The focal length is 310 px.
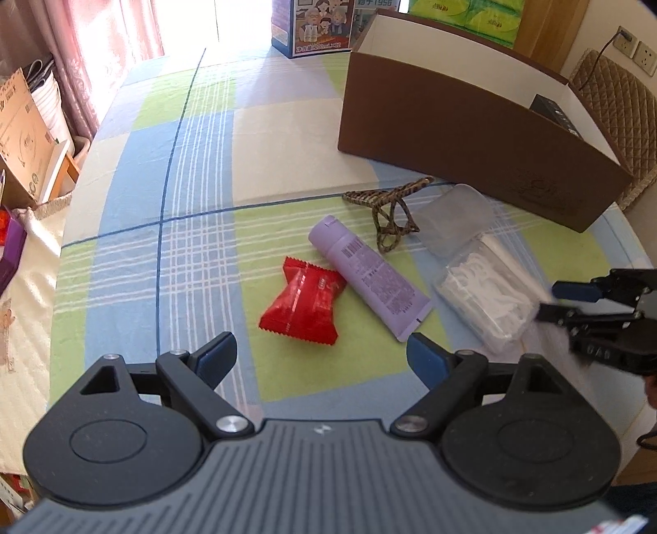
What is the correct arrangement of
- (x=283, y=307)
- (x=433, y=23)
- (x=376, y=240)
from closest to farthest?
(x=283, y=307)
(x=376, y=240)
(x=433, y=23)

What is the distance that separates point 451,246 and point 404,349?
0.349 ft

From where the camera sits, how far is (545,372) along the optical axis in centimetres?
7.5

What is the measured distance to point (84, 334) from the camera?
0.197 meters

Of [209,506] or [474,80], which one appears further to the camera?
[474,80]

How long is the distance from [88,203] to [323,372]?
303 millimetres

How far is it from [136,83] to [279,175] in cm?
38.1

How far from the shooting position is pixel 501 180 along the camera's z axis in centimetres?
28.1

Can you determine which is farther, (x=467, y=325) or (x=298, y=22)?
(x=298, y=22)

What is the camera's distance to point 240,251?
250 mm

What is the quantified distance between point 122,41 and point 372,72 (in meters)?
1.368

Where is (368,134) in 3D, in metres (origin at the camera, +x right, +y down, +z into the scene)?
(0.045, -0.129, 0.287)

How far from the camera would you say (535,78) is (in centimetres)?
33.8

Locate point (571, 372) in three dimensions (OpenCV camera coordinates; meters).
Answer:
(0.235, 0.104, 0.204)

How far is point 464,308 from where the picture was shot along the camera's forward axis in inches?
8.71

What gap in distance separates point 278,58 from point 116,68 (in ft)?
3.705

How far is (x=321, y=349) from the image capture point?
0.703 feet

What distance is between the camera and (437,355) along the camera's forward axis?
0.102 metres

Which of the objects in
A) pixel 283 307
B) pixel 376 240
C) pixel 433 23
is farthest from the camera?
pixel 433 23

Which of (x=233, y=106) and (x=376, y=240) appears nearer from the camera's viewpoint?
(x=376, y=240)

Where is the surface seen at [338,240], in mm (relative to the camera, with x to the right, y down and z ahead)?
(11, -17, 231)

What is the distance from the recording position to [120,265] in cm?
23.3

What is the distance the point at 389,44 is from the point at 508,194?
0.297m
